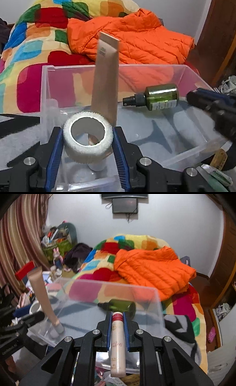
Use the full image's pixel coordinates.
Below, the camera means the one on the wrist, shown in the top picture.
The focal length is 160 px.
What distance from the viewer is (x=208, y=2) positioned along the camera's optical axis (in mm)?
1788

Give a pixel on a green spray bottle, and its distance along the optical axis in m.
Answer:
(155, 97), 0.254 m

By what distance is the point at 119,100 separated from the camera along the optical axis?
26.9 centimetres

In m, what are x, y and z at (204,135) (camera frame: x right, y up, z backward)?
(0.164, -0.073, -0.258)

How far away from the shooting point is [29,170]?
0.062m

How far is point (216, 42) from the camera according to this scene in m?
1.853

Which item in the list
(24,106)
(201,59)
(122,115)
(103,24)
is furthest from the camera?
(201,59)

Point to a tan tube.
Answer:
[106,80]

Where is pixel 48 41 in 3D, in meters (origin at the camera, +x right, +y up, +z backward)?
(-0.264, 0.212, -0.543)

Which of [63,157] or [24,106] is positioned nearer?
[63,157]

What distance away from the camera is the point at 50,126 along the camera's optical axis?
0.456 ft

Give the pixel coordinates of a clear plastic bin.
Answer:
(178, 72)

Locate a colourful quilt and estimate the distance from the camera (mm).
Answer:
[37,49], 499 mm

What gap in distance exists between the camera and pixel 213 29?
1.864 meters

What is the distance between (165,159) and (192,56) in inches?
92.66

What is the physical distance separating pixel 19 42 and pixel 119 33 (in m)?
0.424

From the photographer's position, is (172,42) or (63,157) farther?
(172,42)

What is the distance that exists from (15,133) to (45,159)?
0.148m

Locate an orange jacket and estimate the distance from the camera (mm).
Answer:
(135, 39), 531 mm

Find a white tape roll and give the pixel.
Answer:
(88, 137)

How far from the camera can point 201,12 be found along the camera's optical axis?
1.942m

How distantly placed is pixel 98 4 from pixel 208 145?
818 millimetres

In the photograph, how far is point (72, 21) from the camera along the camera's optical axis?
2.036 feet
